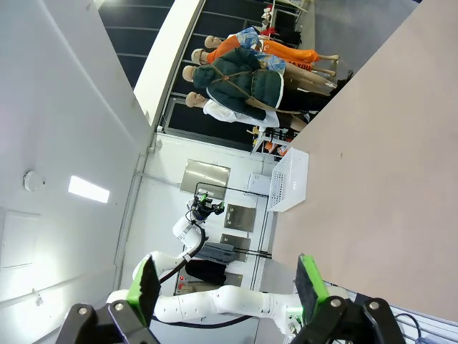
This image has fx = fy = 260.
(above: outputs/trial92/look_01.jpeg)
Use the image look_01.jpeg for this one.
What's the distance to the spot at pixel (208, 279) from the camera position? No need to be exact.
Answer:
Approximately 3.8 metres.
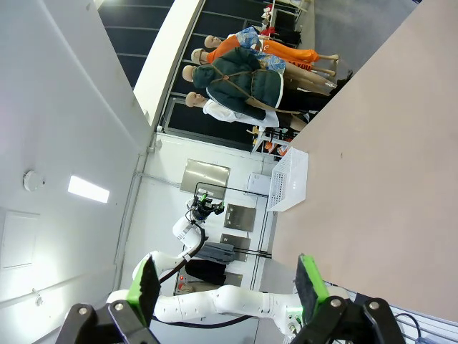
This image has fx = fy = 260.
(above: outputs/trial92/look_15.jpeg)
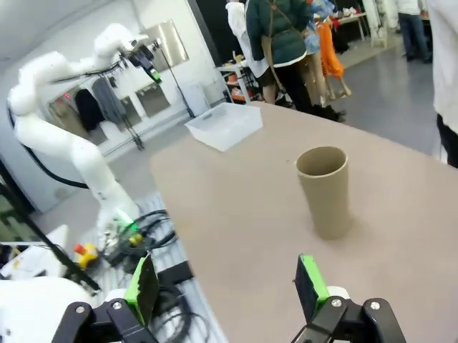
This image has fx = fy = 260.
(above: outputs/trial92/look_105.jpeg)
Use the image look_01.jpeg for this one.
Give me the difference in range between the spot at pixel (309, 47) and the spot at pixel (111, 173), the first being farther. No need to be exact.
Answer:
Approximately 1.2 metres.
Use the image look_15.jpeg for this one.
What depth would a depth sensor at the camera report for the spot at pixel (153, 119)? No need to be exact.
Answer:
Approximately 3.9 metres.
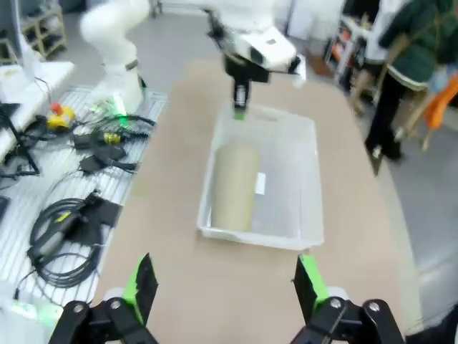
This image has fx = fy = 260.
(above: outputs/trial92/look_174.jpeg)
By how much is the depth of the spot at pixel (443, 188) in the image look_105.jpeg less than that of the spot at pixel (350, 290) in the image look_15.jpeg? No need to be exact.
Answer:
0.1 metres.
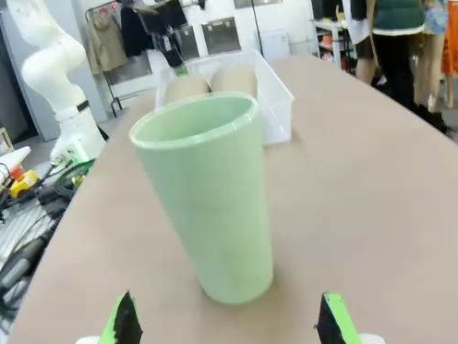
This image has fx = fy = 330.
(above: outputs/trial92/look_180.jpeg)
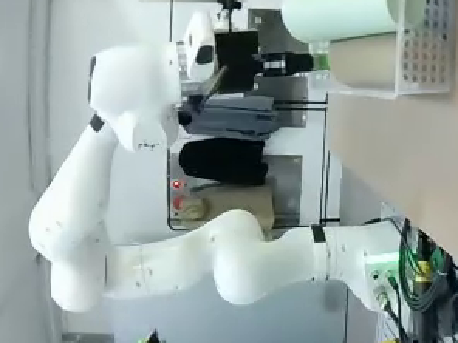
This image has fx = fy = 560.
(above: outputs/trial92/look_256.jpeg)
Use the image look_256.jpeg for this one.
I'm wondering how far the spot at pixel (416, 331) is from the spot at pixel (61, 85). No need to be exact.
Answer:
Approximately 3.5 metres.
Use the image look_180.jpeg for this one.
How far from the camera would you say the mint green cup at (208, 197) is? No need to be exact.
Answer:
Approximately 0.2 metres.
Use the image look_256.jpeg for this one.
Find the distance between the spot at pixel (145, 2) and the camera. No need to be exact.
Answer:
Approximately 3.9 metres.
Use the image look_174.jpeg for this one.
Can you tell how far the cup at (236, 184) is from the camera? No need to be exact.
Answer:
Approximately 0.4 metres.
